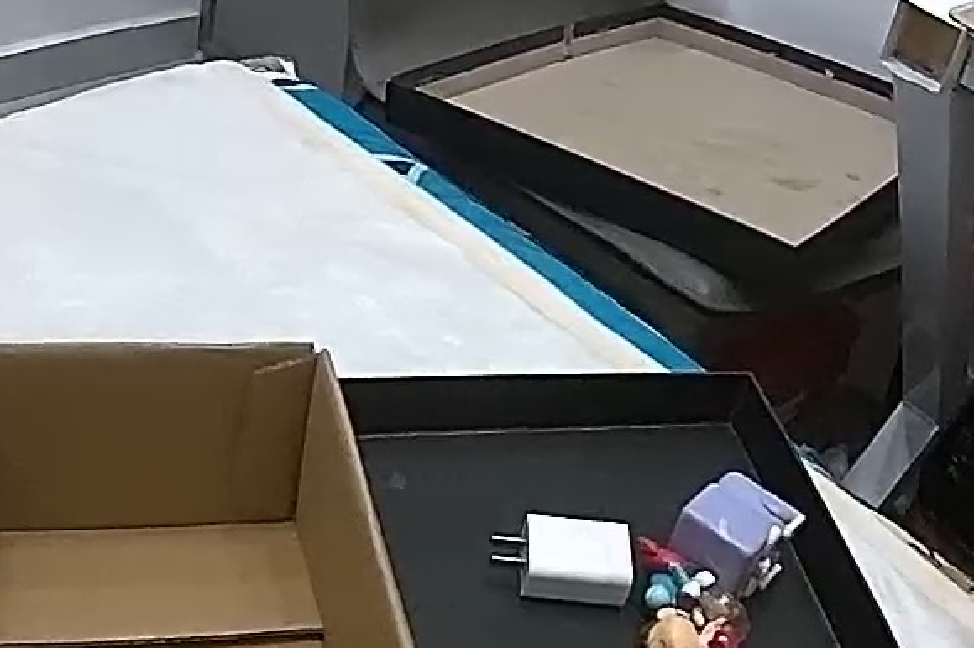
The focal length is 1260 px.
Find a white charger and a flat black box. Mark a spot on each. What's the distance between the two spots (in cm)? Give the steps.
White charger: pixel (575, 561), depth ≈ 52.8 cm
Flat black box: pixel (650, 125), depth ≈ 97.1 cm
Gap in the image plane ≈ 31.4 cm
Depth gap = 97.1 - 52.8 = 44.3 cm
Total distance = √(gap in the image plane² + depth gap²) = √(31.4² + 44.3²) = 54.3 cm
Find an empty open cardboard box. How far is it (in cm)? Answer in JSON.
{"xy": [146, 595], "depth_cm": 49.1}
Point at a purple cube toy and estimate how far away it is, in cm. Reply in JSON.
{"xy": [734, 527], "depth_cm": 52.7}
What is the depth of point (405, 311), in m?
0.692
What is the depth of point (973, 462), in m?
0.929
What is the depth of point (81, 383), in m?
0.462
